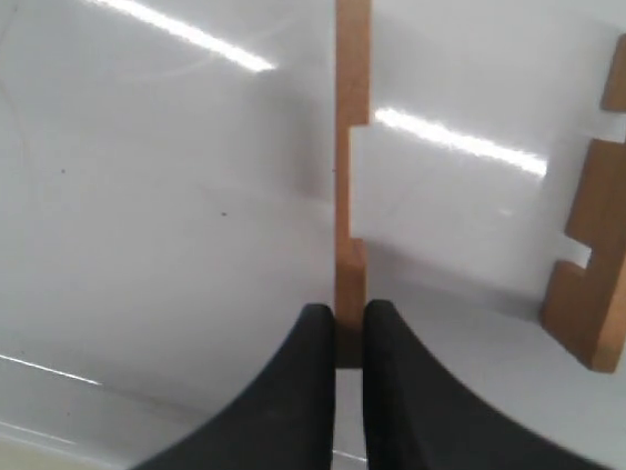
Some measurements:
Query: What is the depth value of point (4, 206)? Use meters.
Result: 0.140 meters
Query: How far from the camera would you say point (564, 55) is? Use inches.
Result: 5.1 inches
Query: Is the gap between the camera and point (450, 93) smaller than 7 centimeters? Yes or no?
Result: No
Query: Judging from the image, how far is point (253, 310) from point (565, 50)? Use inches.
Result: 4.0 inches
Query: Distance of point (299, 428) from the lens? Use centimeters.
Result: 6.9 centimeters
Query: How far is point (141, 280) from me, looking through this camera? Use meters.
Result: 0.145 meters
